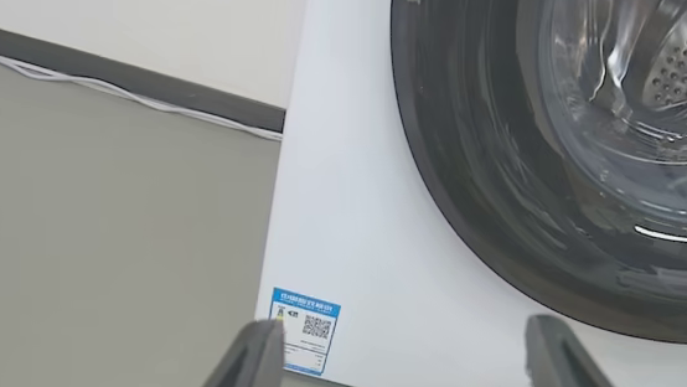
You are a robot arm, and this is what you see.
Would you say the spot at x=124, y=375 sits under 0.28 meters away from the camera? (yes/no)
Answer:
no
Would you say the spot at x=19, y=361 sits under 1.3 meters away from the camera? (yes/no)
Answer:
yes
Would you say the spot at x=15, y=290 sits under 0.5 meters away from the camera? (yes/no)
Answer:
no
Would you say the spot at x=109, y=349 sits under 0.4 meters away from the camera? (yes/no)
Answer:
no
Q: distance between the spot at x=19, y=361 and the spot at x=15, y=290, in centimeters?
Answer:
~10.2 centimeters
